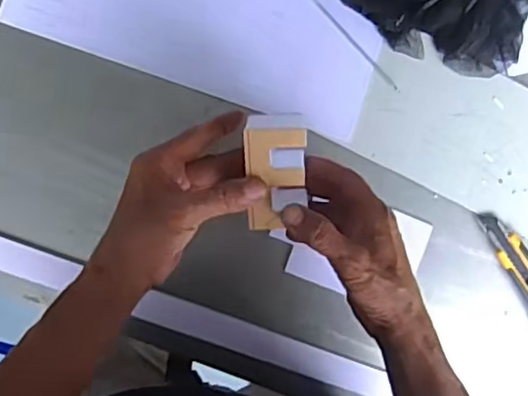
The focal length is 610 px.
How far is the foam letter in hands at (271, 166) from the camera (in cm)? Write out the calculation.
Edges: (272, 115), (273, 232)
Physical size: about 9.3 cm
Size in the image = sqrt((273 - 272)^2 + (232 - 115)^2) = 117 px
Distance = focal length * physical size / size in the image = 610 * 9.3 / 117 = 48.5 cm
